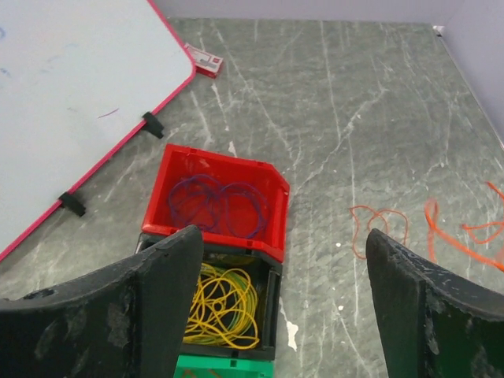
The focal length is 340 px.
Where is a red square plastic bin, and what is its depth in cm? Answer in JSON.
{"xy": [188, 163], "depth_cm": 45.1}
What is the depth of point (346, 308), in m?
0.499
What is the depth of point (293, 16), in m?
0.717
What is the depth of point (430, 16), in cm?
85.3
